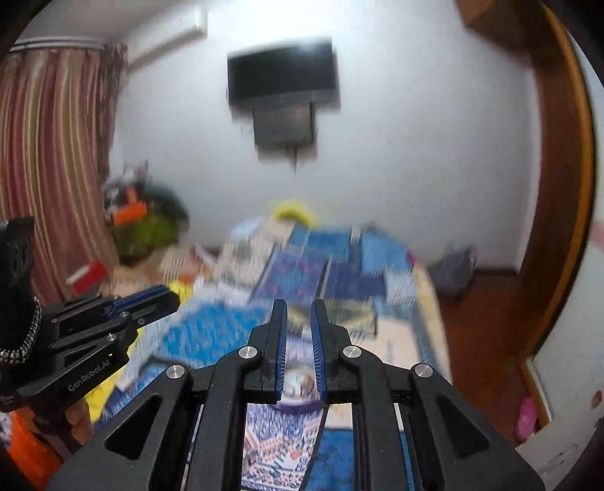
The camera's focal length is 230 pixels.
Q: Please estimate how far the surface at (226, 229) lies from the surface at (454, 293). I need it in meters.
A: 1.738 meters
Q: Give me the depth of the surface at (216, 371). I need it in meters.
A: 0.067 meters
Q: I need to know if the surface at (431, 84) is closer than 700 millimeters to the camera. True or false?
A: False
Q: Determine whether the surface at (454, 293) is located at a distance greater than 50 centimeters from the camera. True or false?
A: True
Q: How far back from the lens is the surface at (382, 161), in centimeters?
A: 136.7 centimeters
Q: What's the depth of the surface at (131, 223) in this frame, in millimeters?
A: 1402 millimeters
